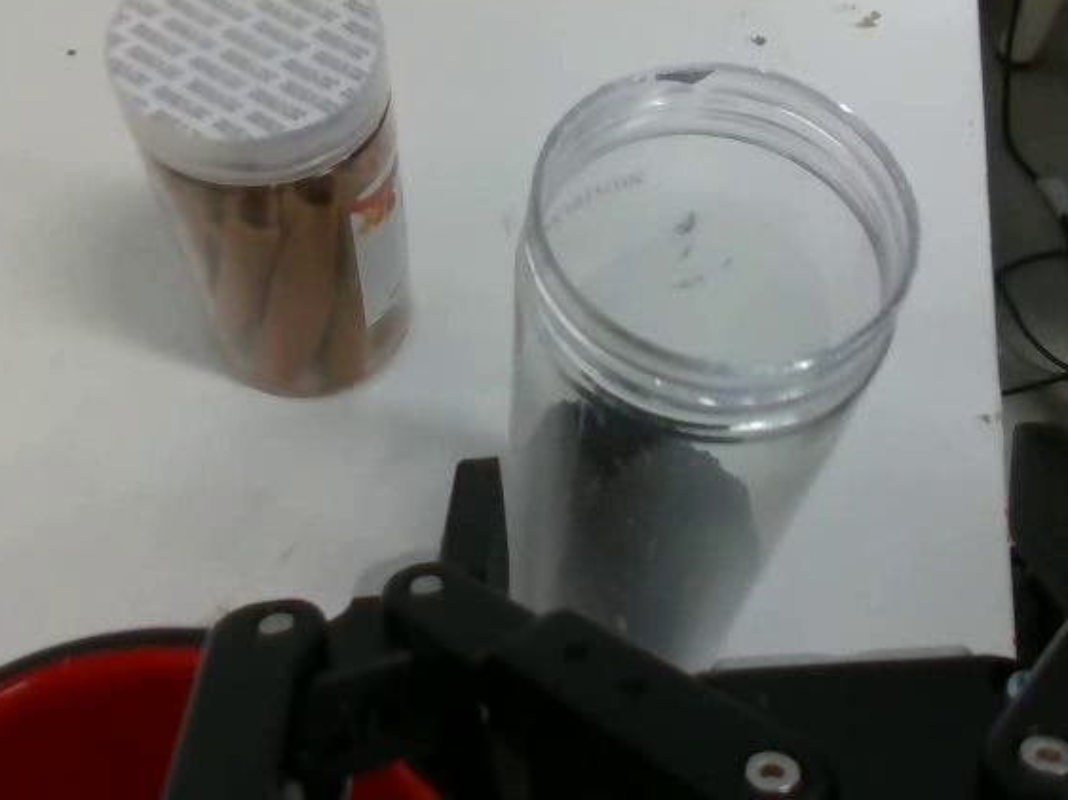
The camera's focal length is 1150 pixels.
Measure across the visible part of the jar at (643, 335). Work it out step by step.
Actual size ≈ 6.0 cm
Endpoints: (515, 284), (848, 418)
Apparent size = √((848 - 515)² + (418 - 284)²) = 359 px
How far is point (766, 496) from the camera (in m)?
0.207
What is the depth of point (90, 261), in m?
0.375
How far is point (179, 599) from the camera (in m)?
0.319
